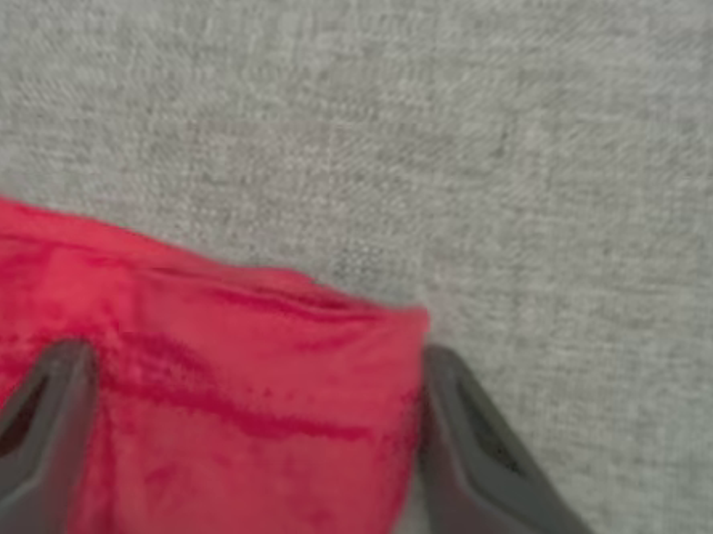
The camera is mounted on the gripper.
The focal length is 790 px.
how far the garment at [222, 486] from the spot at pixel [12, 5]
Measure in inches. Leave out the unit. 3.3
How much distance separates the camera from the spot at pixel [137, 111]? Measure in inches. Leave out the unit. 4.8
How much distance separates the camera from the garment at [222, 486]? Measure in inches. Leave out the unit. 4.3
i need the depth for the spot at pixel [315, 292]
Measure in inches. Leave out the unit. 4.7
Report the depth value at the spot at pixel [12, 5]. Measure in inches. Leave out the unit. 4.8
